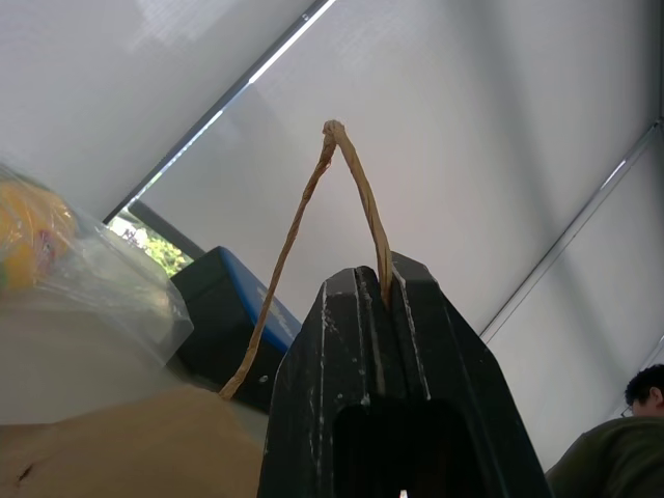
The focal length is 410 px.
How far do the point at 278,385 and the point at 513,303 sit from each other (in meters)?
1.36

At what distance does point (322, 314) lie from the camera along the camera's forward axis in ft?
0.23

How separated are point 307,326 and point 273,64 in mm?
828

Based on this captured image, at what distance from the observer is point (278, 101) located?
82.5 cm

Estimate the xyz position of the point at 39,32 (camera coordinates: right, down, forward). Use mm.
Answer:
(-393, -290, 543)

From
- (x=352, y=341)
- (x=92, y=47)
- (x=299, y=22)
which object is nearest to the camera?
(x=352, y=341)

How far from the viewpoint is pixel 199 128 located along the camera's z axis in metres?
0.77

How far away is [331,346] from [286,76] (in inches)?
33.14

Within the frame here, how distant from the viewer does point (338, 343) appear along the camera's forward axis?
6.3 centimetres

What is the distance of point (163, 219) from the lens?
0.80 m

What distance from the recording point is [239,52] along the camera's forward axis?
73.6 cm

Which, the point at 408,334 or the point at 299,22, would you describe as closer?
the point at 408,334

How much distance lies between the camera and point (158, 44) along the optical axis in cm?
63.8

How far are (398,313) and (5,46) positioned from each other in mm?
691

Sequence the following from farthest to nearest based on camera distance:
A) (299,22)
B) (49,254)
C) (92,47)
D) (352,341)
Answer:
(299,22) > (92,47) > (49,254) > (352,341)

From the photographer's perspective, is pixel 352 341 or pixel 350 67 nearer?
pixel 352 341

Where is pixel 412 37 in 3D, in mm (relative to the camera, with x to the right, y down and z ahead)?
(178, -471, 908)

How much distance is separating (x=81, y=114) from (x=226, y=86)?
25.2 centimetres

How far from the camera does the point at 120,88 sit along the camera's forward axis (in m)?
0.63

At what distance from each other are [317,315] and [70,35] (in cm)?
68.6

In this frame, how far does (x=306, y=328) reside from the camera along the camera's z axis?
0.07 metres

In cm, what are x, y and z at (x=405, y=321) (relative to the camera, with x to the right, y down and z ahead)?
(1.2, 1.2, 6.7)
